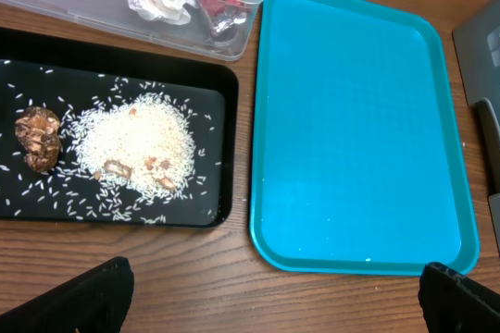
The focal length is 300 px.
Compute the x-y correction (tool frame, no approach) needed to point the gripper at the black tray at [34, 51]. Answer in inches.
10.0 to the left, 1.7 up

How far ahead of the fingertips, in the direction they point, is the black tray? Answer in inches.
10.3

